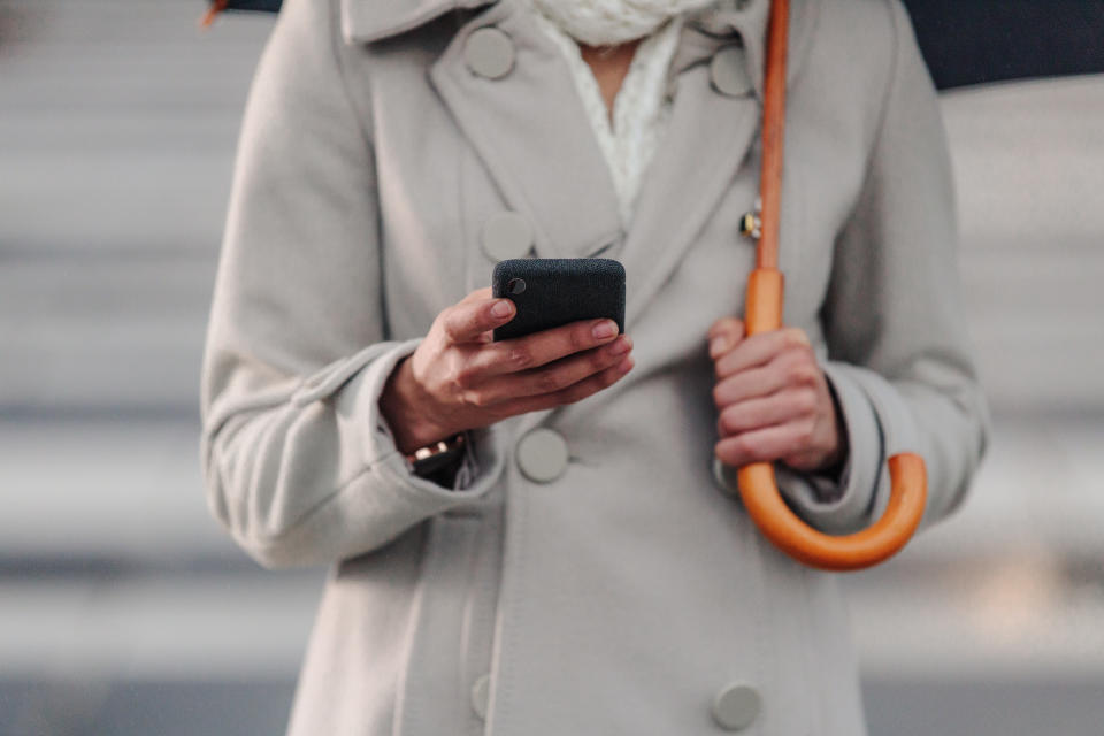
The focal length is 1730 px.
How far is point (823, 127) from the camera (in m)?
1.14
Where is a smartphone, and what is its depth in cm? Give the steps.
Pixel: (558, 292)
Opposite edges: (495, 296), (623, 288)
Apparent span = sqrt((623 - 495)^2 + (296 - 288)^2) = 128 px
True span ≈ 6.4 cm
Distance = focal length * true span / apparent span = 1730 * 6.4 / 128 = 86.5 cm
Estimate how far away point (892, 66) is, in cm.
116.7
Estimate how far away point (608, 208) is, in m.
1.08
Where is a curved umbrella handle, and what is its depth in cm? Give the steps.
Pixel: (787, 519)
Opposite edges: (748, 280), (863, 567)
Apparent span = sqrt((863 - 748)^2 + (567 - 280)^2) = 309 px
True span ≈ 19.0 cm
Distance = focal length * true span / apparent span = 1730 * 19.0 / 309 = 106.4 cm
